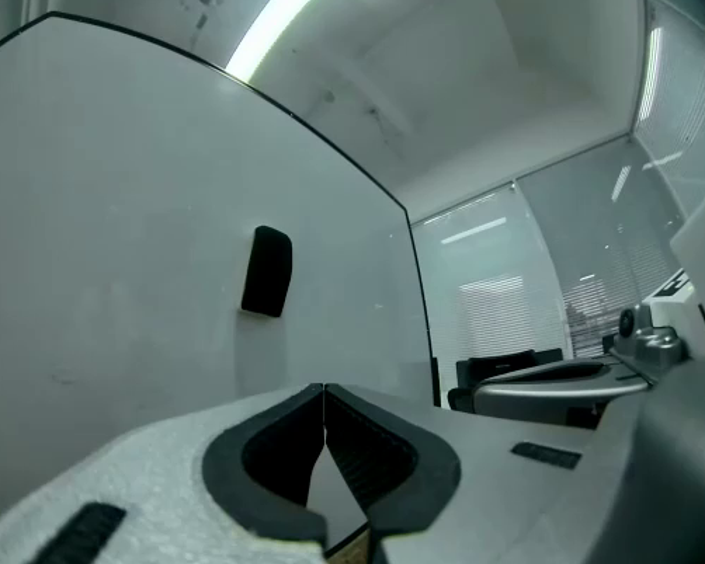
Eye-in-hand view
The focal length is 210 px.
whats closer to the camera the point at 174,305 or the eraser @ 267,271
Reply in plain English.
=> The point at 174,305 is nearer the lens.
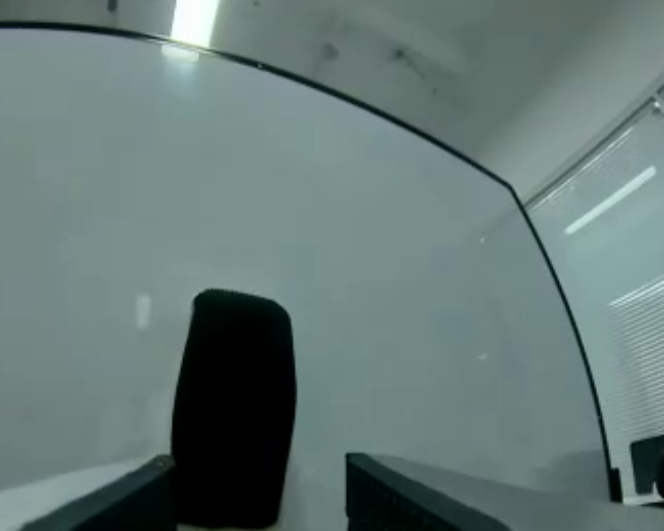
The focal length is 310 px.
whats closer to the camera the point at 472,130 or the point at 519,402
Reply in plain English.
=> The point at 519,402 is nearer the lens.
